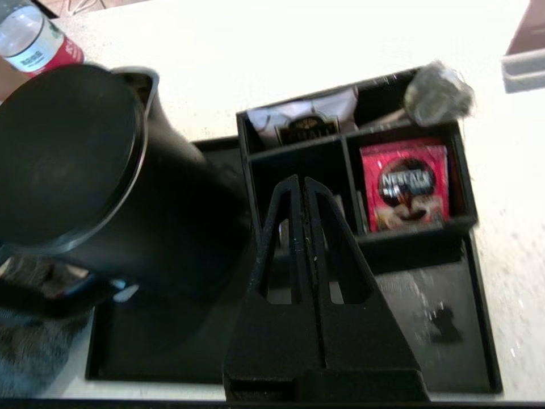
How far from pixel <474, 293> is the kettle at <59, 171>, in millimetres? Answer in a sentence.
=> The distance of the kettle at <59, 171> from pixel <474, 293> is about 322 millimetres.
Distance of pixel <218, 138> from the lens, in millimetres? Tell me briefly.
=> The distance between the lens and pixel <218, 138> is 402 millimetres.
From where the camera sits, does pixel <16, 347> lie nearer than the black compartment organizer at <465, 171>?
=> No.
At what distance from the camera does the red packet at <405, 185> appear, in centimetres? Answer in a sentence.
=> The distance from the camera to the red packet at <405, 185> is 30.4 centimetres.
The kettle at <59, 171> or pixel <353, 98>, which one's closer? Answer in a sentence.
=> Between the kettle at <59, 171> and pixel <353, 98>, the nearer to the camera turns out to be the kettle at <59, 171>.
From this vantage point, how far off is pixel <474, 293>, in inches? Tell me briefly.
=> The camera is separated from pixel <474, 293> by 12.0 inches.
